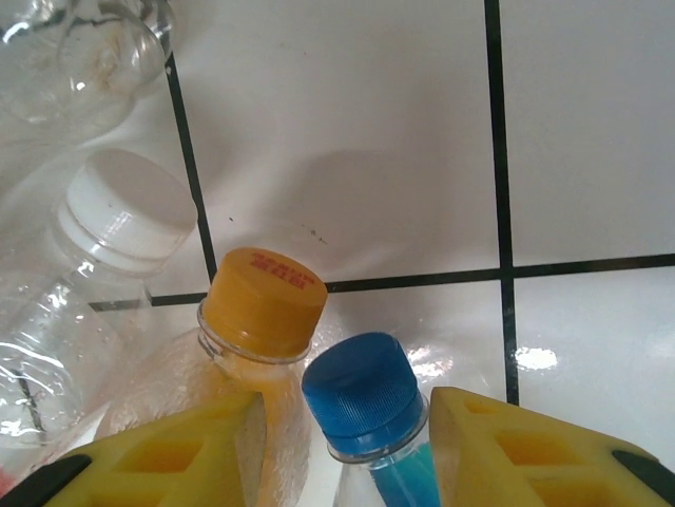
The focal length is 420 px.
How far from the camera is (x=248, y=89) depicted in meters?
0.132

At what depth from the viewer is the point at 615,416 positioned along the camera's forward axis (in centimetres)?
13.6

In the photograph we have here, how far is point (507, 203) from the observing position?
4.98 inches

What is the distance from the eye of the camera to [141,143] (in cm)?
14.3

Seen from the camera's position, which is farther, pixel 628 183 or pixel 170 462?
pixel 628 183

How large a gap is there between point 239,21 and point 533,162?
99 millimetres

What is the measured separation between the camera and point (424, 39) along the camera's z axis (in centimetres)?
12.0

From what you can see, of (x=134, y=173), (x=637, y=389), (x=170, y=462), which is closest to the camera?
(x=170, y=462)

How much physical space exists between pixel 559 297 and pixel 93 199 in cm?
13.5

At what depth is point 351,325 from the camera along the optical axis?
0.146m

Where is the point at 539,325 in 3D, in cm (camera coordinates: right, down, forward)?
(6.5, 2.2, 13.4)

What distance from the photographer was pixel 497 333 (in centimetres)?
13.7

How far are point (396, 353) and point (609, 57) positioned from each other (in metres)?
0.099

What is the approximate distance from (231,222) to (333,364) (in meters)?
0.063

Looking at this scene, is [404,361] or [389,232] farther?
[389,232]

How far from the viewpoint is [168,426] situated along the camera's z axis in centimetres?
7.3

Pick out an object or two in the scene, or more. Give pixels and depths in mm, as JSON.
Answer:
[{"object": "white cap", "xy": [124, 217], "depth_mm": 102}, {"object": "blue screw cap", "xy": [364, 399], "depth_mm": 106}, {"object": "orange cap", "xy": [264, 301], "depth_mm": 101}]

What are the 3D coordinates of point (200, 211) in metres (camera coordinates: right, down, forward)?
(-0.048, -0.016, 0.146)
